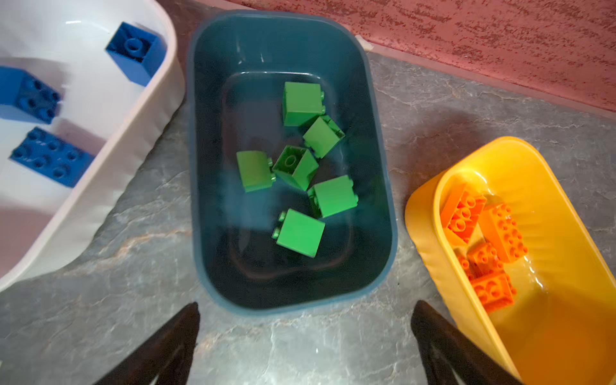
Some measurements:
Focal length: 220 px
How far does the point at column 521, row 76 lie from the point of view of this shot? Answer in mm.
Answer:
355 mm
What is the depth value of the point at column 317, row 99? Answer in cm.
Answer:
23.1 cm
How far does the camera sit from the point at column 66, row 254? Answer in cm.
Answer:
17.2 cm
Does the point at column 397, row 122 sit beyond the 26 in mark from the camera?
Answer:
no
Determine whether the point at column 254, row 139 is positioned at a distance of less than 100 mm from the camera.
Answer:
no
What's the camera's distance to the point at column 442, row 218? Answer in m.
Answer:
0.255 m
